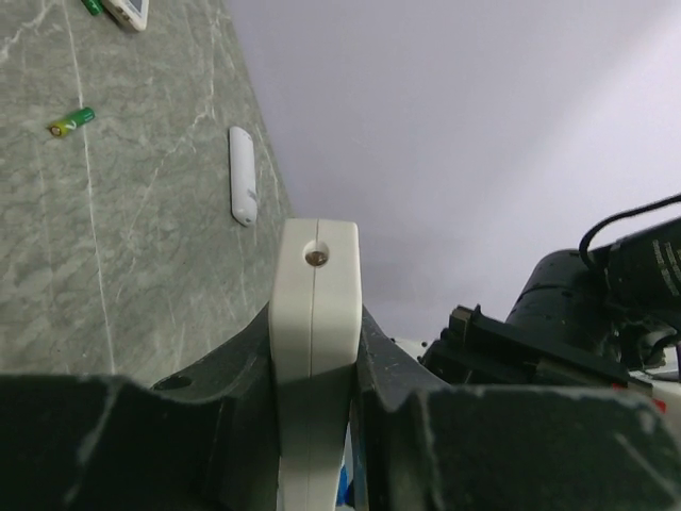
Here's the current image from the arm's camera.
Q: Any idea how far the point at (505, 278) is from the point at (176, 20)?
A: 12 in
B: 26 in
A: B
Q: Any idea how far the point at (265, 242) is from the point at (311, 48)?
A: 30 in
B: 14 in
A: B
Q: Any idea how far the point at (522, 62) is from the point at (332, 290)?
A: 28 in
B: 58 in
C: 14 in
A: A
Q: does the point at (176, 20) sit closer to the lens than the point at (505, 278) does
A: No
B: Yes
A: B
Q: Let me know the depth of the point at (206, 204).
A: 14 in
B: 19 in
C: 38 in
D: 27 in
A: B
Q: Is it the point at (522, 62) or the point at (332, 290) that's farther from the camera?
A: the point at (522, 62)
B: the point at (332, 290)
A: A
Q: 62 in — is the point at (311, 48) closer than that to the camera?
A: Yes
B: No
A: A
Q: The point at (265, 242) — depth?
A: 40 in
B: 24 in
A: B
